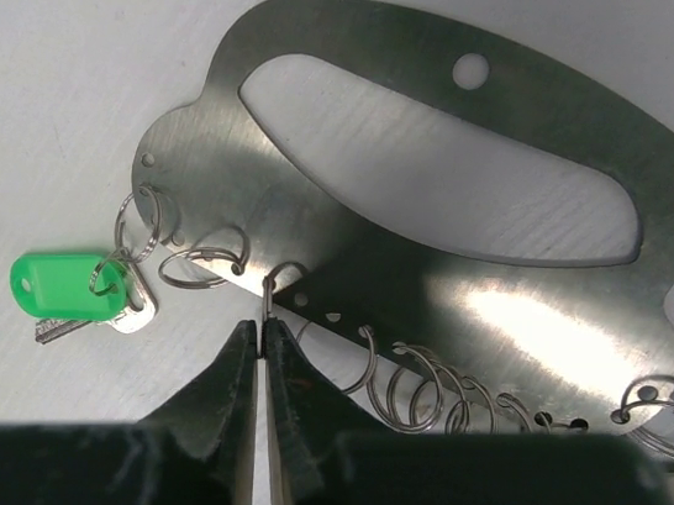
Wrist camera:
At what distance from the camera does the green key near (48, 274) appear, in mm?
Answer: 175 mm.
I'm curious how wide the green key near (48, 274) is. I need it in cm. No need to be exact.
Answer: 2 cm.
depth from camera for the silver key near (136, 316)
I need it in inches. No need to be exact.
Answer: 7 in.
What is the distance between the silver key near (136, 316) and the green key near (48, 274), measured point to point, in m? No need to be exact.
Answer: 0.03 m.
